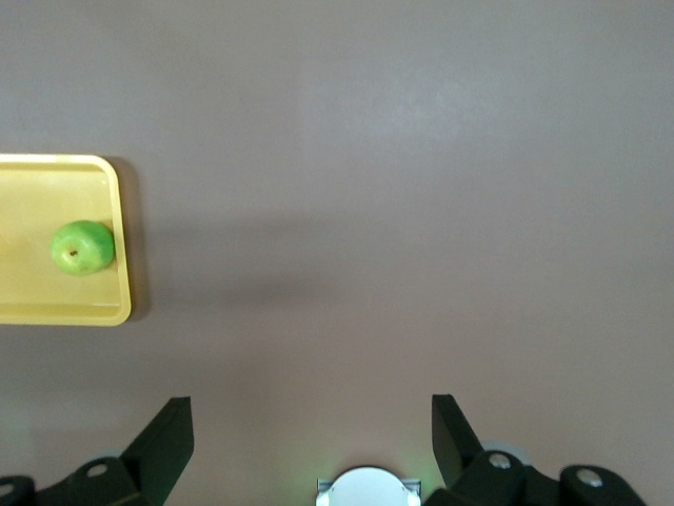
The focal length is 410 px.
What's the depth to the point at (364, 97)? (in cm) 58.1 cm.
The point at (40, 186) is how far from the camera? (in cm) 62.0 cm.
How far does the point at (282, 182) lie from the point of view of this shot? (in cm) 61.2 cm.
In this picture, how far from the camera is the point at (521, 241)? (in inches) 24.5 in.
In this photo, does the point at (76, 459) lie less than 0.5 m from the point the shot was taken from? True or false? False.
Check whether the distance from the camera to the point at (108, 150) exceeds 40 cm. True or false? True.
